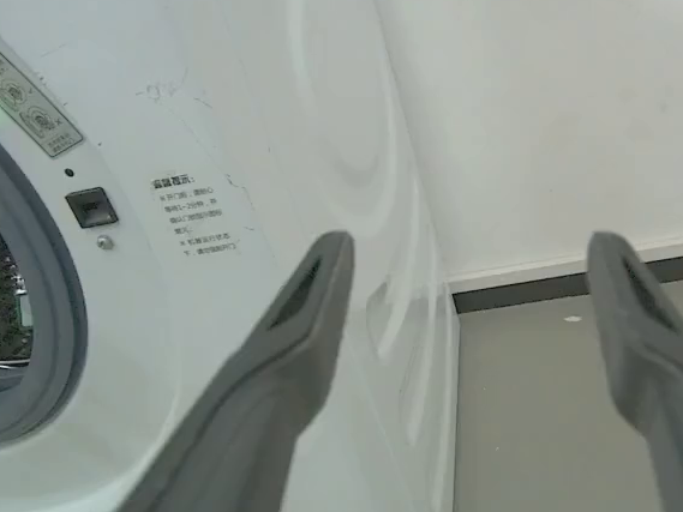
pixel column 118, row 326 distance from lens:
0.408 m
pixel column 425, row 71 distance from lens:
0.767 m
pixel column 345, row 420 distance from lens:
0.394 m
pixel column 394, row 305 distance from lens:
0.563 m
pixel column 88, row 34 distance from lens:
0.287 m
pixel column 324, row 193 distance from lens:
0.426 m
